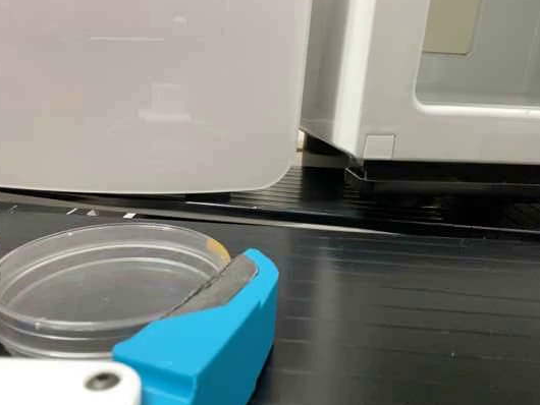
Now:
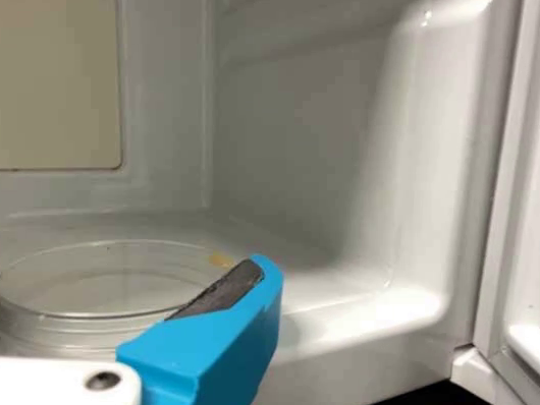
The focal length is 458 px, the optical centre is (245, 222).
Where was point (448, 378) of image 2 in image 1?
out of view
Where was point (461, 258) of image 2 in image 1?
out of view
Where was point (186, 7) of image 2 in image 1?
out of view
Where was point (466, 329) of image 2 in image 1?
out of view
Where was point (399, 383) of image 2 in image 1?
out of view
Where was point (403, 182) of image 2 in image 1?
out of view
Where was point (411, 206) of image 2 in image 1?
out of view
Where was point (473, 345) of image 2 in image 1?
out of view
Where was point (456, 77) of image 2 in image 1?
out of view
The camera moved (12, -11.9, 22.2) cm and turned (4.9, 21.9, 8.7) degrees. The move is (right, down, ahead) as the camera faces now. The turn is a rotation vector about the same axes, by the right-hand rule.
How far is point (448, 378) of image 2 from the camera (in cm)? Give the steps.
Match in image 1: out of view, so can't triangulate
Estimated depth: about 20.0 cm
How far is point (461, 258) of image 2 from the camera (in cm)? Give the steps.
Match in image 1: out of view, so can't triangulate
Estimated depth: about 19.1 cm
